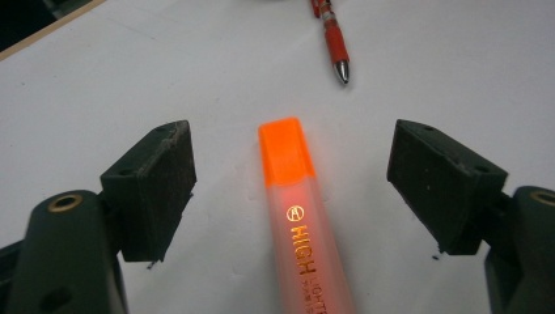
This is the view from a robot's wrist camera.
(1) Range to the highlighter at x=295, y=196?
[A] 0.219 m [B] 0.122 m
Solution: [B]
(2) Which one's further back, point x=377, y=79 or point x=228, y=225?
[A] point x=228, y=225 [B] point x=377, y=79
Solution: [B]
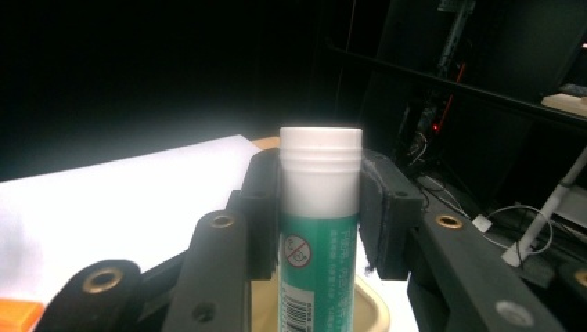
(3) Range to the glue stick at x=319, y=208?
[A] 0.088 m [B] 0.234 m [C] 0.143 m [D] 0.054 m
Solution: [A]
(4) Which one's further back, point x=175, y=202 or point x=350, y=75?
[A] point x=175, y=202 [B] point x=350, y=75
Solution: [B]
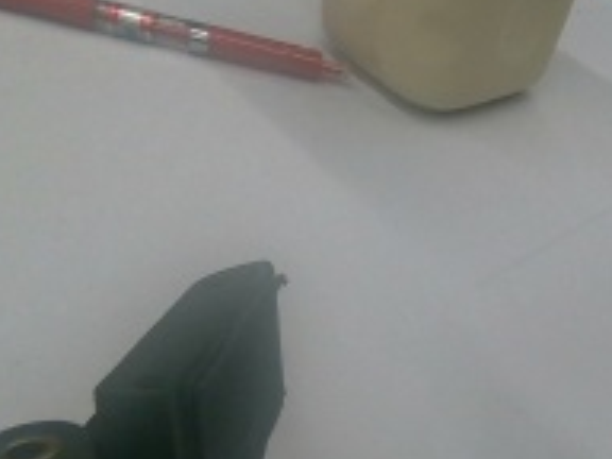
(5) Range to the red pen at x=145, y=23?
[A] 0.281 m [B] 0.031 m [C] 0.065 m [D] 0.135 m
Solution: [A]
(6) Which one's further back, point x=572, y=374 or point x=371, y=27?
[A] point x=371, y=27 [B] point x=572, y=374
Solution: [A]
